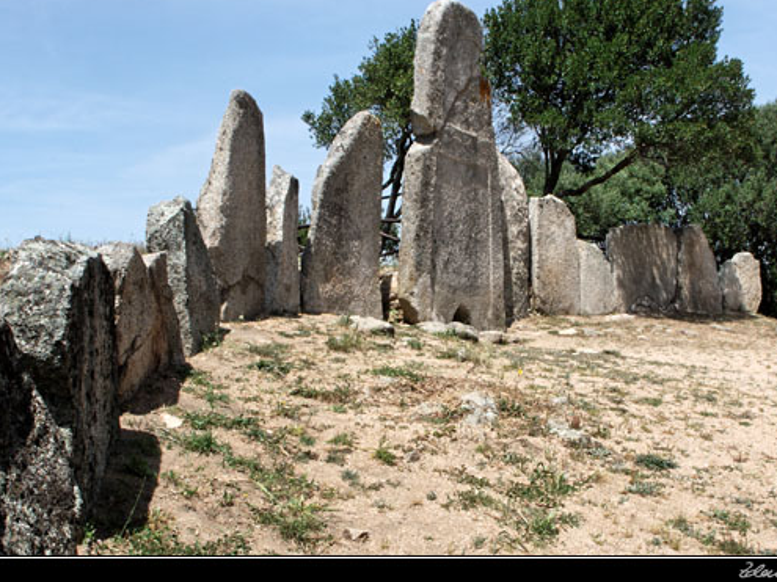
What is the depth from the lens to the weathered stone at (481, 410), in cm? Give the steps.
Edges: (461, 406), (497, 406)
Real size parallel to the image plane: about 28.4 cm
Size in pixels = 497 - 461 = 36 px
Focal length: about 820 px
Depth = focal length * real size / size in pixels = 820 * 28.4 / 36 = 646.9 cm
